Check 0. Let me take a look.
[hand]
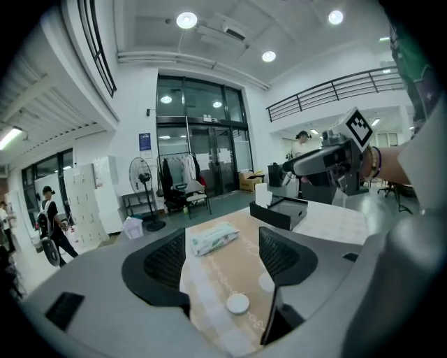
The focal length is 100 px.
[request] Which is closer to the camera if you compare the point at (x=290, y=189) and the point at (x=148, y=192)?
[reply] point at (x=148, y=192)
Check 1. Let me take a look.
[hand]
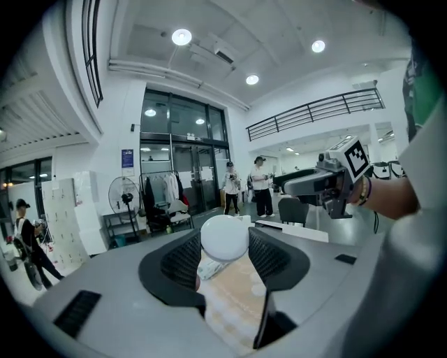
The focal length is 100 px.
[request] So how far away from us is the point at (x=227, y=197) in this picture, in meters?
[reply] 3.22
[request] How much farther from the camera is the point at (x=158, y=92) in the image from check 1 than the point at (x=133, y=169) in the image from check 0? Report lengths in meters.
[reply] 0.73
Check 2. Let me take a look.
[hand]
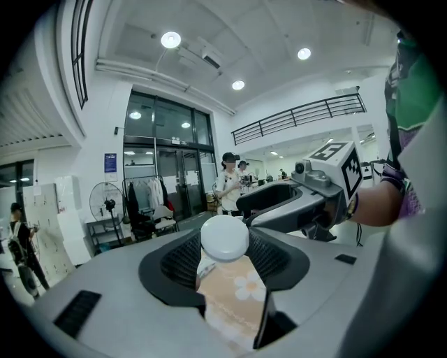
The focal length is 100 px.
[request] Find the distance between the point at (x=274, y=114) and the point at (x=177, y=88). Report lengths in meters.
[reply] 4.24
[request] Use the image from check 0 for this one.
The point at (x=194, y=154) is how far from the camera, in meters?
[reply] 3.18
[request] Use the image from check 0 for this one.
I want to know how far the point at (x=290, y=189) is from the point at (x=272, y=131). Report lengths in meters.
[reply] 3.02
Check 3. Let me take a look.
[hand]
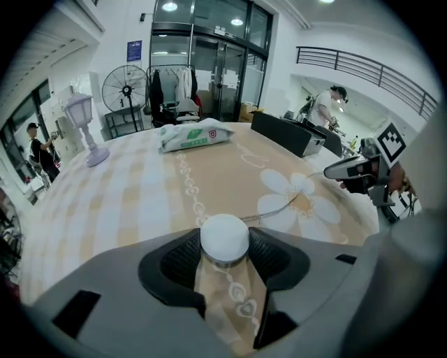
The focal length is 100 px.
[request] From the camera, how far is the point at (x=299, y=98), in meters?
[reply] 3.91
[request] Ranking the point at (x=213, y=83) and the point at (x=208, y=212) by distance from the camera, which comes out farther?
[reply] point at (x=213, y=83)
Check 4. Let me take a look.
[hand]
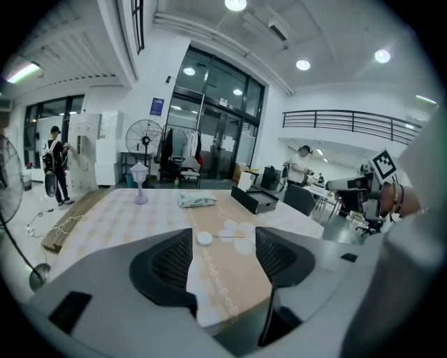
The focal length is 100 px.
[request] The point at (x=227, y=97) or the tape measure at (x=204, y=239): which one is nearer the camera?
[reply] tape measure at (x=204, y=239)
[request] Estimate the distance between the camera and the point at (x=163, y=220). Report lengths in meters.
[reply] 0.37
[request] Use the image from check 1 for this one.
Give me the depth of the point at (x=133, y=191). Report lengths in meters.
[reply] 2.12
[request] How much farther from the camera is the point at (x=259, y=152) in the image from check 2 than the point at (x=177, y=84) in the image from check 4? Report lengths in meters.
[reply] 3.36
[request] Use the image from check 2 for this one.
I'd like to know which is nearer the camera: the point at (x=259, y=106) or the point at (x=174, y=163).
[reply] point at (x=174, y=163)
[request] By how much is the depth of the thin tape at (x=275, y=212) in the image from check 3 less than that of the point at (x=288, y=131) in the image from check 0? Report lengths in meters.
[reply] 4.45
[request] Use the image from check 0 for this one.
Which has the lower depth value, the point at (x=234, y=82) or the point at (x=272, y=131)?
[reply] point at (x=234, y=82)
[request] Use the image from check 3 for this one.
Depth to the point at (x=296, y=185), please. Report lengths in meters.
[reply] 0.19
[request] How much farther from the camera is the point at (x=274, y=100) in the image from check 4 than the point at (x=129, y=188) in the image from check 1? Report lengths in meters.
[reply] 1.94
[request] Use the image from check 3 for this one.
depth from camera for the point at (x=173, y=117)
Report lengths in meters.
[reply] 2.15
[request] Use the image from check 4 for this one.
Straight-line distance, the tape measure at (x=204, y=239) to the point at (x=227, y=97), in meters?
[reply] 4.43
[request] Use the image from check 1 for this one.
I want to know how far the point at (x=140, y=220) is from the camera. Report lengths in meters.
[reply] 2.19
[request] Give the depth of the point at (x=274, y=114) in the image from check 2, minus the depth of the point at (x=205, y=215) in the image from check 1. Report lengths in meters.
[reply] 0.71
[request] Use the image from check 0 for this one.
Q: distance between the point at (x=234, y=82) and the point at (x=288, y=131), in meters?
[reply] 3.42
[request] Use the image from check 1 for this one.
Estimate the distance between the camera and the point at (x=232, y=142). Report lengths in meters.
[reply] 4.70
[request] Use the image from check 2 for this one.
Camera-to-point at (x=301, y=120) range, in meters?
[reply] 3.47
